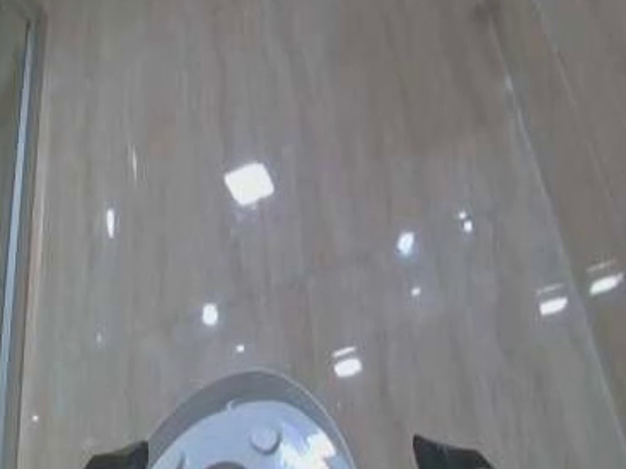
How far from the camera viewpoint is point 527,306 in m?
0.860

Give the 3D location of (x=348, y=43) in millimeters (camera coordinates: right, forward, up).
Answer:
(74, 1181, 294)

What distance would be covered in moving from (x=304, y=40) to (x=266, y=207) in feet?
1.014

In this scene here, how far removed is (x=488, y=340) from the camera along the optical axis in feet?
2.786

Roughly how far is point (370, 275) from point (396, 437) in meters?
0.217

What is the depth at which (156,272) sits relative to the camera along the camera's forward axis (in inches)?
44.37

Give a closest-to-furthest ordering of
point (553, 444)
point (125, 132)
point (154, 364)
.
1. point (553, 444)
2. point (154, 364)
3. point (125, 132)

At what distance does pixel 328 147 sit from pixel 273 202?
133 millimetres

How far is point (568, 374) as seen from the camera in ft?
2.626

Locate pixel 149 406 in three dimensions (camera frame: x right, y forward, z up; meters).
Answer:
(-0.311, 1.019, -0.247)

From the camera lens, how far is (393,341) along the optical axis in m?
0.901

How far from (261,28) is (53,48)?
62.9cm

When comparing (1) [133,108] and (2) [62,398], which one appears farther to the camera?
(1) [133,108]

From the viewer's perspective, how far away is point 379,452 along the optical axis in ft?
2.770

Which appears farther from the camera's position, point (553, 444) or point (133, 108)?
point (133, 108)

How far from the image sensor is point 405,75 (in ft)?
3.643

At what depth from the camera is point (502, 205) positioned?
950 mm

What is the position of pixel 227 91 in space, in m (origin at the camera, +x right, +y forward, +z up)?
(-0.189, 1.241, 0.237)

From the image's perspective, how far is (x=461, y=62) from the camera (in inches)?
42.57

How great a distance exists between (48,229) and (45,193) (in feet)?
0.275

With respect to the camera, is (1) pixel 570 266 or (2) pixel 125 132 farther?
(2) pixel 125 132

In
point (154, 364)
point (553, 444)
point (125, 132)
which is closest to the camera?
point (553, 444)

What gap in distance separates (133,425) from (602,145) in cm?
83.2
